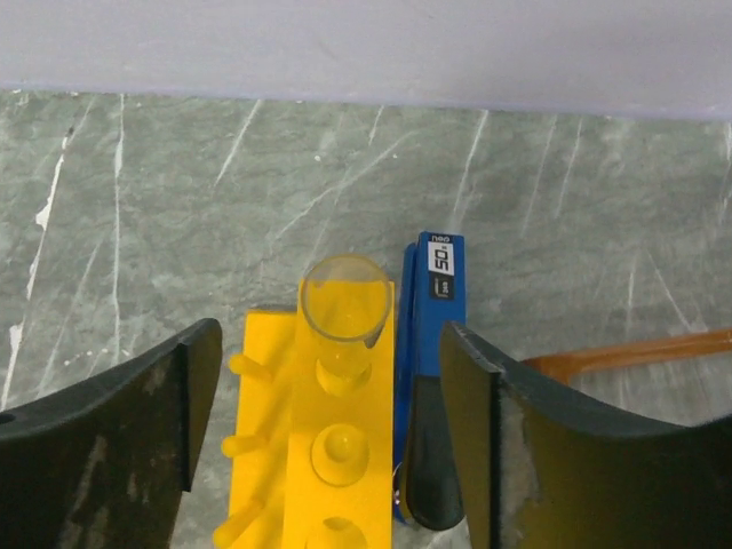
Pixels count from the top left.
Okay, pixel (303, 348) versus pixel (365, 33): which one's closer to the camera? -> Pixel (303, 348).
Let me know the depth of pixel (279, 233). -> Roughly 300 millimeters.
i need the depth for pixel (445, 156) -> Roughly 319 millimeters.
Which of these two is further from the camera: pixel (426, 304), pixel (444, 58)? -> Pixel (444, 58).
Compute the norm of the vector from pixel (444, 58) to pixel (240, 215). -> Roughly 154 millimeters.
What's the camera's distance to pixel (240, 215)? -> Roughly 302 millimeters.
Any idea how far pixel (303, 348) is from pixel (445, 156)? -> Roughly 181 millimeters.
